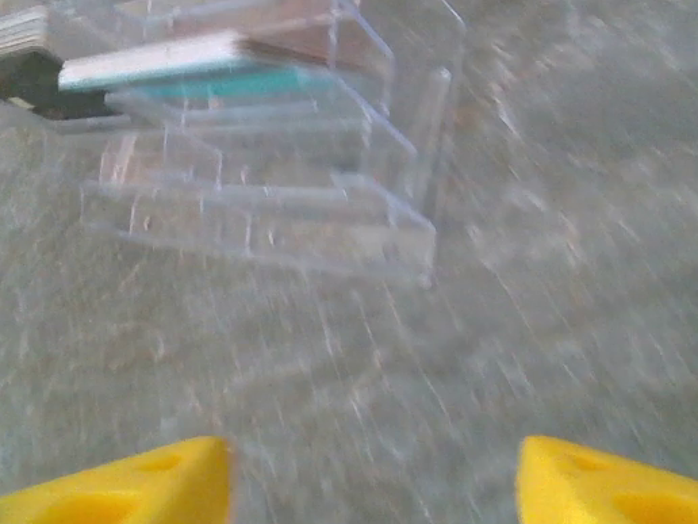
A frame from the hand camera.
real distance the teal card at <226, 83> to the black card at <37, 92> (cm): 12
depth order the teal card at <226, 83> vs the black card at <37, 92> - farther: black card
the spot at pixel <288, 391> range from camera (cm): 24
